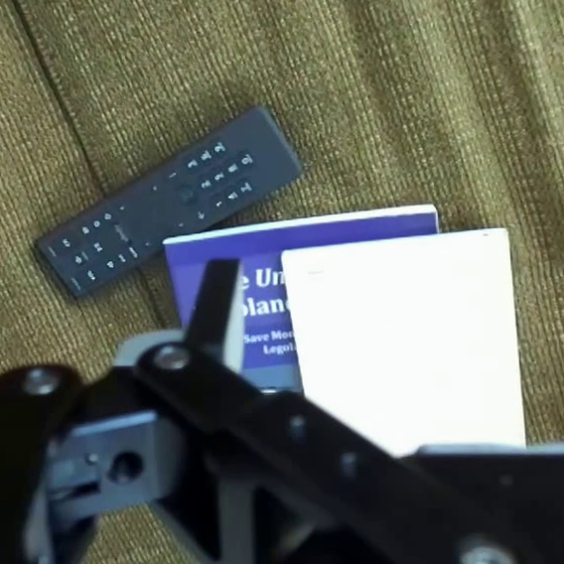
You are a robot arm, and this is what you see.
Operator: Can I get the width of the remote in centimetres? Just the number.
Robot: 4.0
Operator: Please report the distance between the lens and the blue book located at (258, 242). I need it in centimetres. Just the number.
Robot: 41.6
